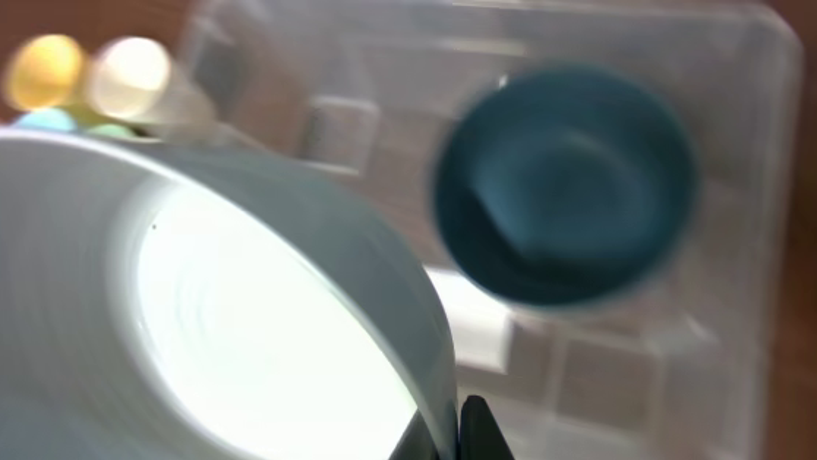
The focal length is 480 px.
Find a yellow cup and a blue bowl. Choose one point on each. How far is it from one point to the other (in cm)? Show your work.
Yellow cup: at (44, 73), depth ≈ 45.5 cm
Blue bowl: at (564, 185), depth ≈ 34.2 cm
Gap across the image ≈ 49.1 cm
Depth gap = 45.5 - 34.2 = 11.3 cm
Straight-line distance = √(gap across the image² + depth gap²) = √(49.1² + 11.3²) = 50.4 cm
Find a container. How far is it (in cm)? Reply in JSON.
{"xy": [343, 81], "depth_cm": 46.3}
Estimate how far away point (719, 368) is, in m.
0.347
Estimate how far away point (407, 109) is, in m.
0.441
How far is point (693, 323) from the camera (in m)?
0.356
